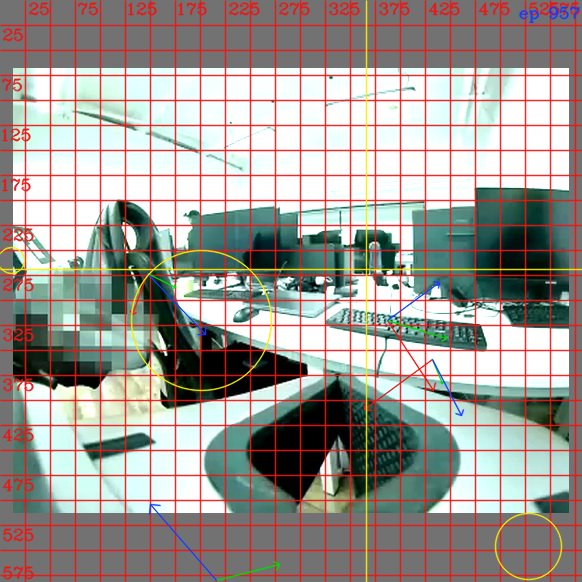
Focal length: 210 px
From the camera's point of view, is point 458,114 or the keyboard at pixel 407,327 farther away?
Point 458,114
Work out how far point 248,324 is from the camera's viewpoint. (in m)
0.71 m
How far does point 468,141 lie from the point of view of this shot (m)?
1.98 m
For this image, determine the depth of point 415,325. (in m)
0.51 m
